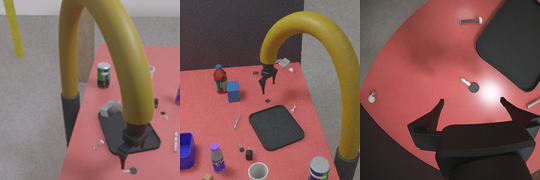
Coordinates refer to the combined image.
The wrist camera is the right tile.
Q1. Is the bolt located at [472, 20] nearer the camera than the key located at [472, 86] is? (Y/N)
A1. Y.

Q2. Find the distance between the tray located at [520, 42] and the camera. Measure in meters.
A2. 0.172 meters.

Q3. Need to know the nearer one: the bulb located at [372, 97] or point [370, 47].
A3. The bulb located at [372, 97].

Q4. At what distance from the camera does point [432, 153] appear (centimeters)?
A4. 31.5 centimeters.

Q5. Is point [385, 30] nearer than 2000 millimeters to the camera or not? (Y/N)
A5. Y.

